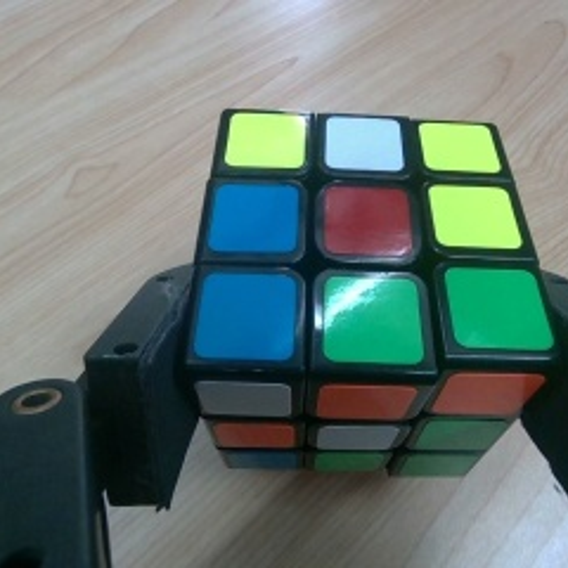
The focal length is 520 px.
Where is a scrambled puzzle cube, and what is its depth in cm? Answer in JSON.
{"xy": [372, 353], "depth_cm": 7.6}
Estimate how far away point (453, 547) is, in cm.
12.9
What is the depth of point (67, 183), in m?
0.183
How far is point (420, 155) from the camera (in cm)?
9.7
